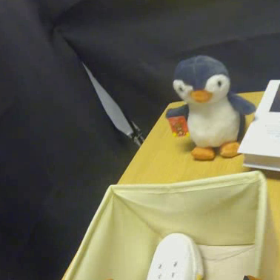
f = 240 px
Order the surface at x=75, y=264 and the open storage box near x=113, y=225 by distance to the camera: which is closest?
Of the surface at x=75, y=264 and the open storage box near x=113, y=225, the camera is closer to the surface at x=75, y=264.

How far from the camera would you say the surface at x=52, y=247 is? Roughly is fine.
The camera is separated from the surface at x=52, y=247 by 30 inches.

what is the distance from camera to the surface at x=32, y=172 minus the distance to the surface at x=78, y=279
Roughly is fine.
The surface at x=32, y=172 is farther from the camera than the surface at x=78, y=279 by 22 inches.

